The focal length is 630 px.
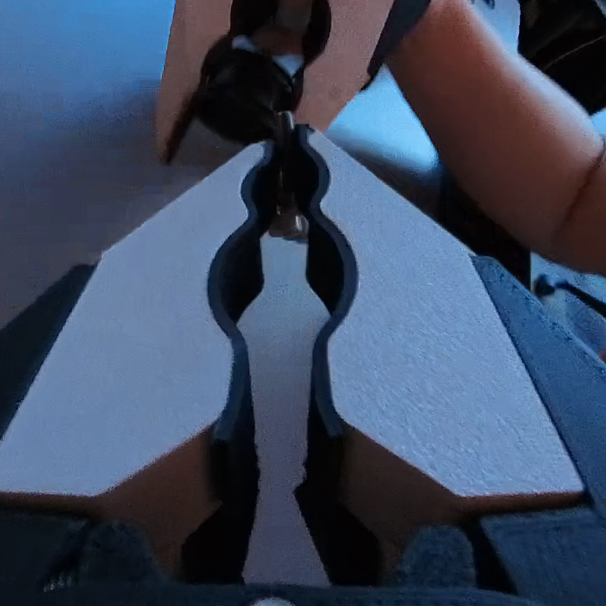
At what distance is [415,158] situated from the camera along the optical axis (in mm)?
468

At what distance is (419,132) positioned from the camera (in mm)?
482

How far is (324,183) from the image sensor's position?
11.3 centimetres

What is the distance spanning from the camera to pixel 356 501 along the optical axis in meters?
0.077

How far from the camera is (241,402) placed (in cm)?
7.8

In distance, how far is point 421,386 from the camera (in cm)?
7.9

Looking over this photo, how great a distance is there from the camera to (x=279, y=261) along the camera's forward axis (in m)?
0.344
